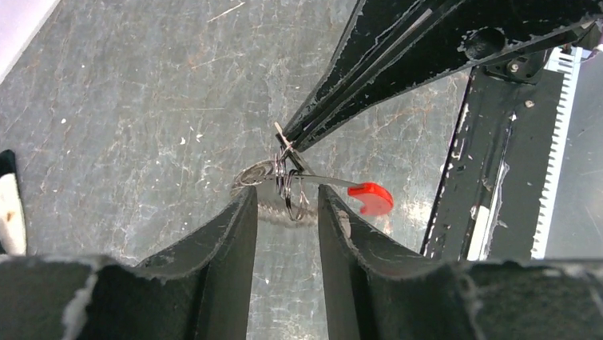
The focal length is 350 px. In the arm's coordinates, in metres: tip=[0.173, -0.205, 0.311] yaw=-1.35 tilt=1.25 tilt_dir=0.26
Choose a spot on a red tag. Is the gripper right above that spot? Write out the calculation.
Red tag: pixel (368, 192)
Going straight down, the gripper lands at: (287, 193)
Gap right in the image ≈ 0.038 m
Gap up in the image ≈ 0.007 m
Image right, in the arm's axes = (cos(yaw), sin(yaw)) = (cos(-1.35), sin(-1.35)) = (0.219, -0.976)
Image up, in the arm's axes = (-sin(yaw), cos(yaw)) = (0.976, 0.219)
Move = gap right * image right + gap up * image up = 0.038 * (0.219, -0.976) + 0.007 * (0.976, 0.219) = (0.015, -0.036) m
Target = tip + move = (0.173, -0.205) + (0.015, -0.036) = (0.188, -0.241) m
Distance to move = sqrt(0.015^2 + (-0.036)^2) = 0.039 m
Lined up (within 0.02 m)? 0.039 >= 0.02, so no
